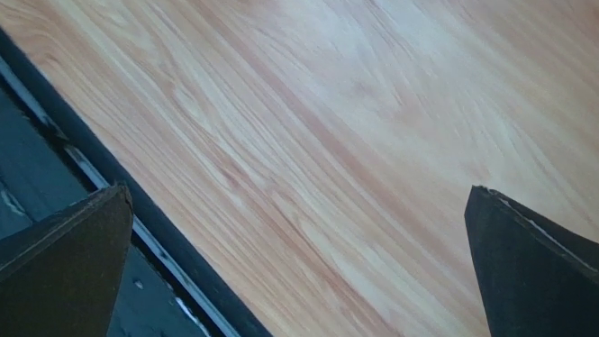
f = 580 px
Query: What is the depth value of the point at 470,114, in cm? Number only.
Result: 28.6
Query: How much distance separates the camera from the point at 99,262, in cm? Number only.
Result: 12.9
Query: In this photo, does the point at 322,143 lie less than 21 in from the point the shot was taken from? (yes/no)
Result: yes
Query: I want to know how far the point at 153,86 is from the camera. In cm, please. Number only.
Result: 37.7
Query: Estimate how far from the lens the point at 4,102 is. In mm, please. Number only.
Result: 447
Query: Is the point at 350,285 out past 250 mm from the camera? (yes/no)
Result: yes
